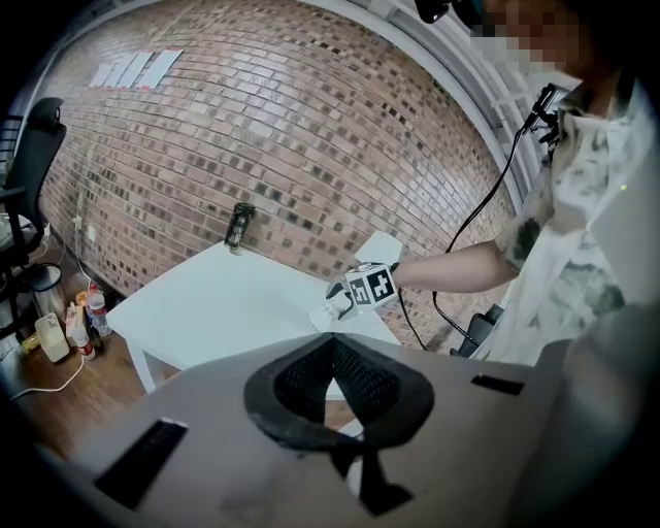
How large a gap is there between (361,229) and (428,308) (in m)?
0.99

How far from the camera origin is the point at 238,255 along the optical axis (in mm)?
608

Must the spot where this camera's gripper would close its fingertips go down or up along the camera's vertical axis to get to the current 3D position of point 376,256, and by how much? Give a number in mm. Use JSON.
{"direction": "up", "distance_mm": 78}

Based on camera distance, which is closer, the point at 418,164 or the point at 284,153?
the point at 284,153

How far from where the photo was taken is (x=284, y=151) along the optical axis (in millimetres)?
616

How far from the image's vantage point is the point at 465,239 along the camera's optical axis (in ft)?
3.57

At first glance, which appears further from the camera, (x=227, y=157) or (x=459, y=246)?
(x=459, y=246)

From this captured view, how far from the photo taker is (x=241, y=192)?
24.80 inches

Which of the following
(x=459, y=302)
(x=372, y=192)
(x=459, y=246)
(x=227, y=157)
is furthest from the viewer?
(x=459, y=302)

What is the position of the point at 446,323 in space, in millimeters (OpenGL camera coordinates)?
(1245, -674, -1408)

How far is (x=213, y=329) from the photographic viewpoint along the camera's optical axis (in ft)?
0.83

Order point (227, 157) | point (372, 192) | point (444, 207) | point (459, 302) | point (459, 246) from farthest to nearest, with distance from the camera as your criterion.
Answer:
1. point (459, 302)
2. point (459, 246)
3. point (444, 207)
4. point (372, 192)
5. point (227, 157)

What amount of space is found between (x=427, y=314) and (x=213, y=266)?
5.092ft

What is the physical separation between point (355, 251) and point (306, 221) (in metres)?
0.31

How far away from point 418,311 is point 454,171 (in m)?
1.14

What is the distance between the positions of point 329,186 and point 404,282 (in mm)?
600

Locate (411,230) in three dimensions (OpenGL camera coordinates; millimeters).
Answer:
(509, 197, -912)

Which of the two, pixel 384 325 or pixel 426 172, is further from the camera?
pixel 426 172

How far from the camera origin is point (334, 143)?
655 millimetres

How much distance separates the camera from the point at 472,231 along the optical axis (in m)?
1.09

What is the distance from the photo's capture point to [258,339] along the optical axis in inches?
11.74

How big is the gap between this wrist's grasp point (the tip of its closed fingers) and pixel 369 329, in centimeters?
53.7

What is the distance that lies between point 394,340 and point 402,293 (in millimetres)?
556

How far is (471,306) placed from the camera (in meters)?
1.50

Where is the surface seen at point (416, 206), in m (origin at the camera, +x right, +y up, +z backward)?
(0.524, 0.341, -0.868)

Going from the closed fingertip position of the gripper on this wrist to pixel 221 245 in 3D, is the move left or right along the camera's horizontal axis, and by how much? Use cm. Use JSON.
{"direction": "left", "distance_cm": 48.5}

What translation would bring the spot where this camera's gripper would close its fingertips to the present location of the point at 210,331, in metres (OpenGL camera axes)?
(-0.244, -0.084, -0.135)
